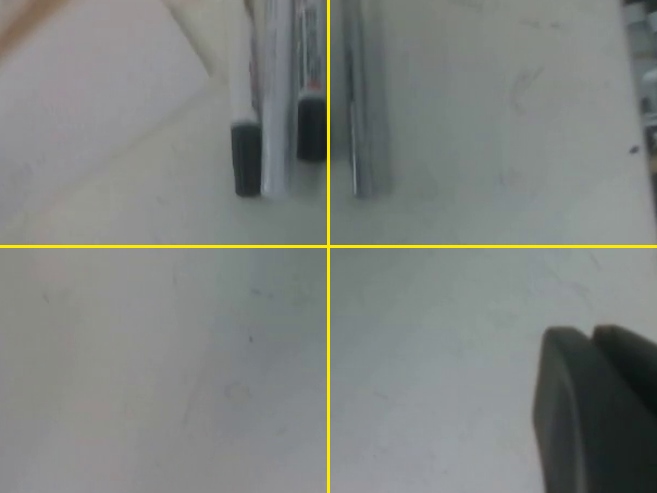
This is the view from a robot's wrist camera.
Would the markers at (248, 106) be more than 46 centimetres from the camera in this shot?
No
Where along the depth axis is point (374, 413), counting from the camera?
31.9 centimetres
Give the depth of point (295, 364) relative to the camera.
33.6 centimetres
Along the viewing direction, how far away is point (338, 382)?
32.7 centimetres
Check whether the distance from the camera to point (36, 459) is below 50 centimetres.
Yes
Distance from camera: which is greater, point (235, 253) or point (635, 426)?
Point (235, 253)
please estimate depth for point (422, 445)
31.0 centimetres
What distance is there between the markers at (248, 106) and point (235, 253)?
7.9 centimetres
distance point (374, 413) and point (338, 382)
2.3 centimetres
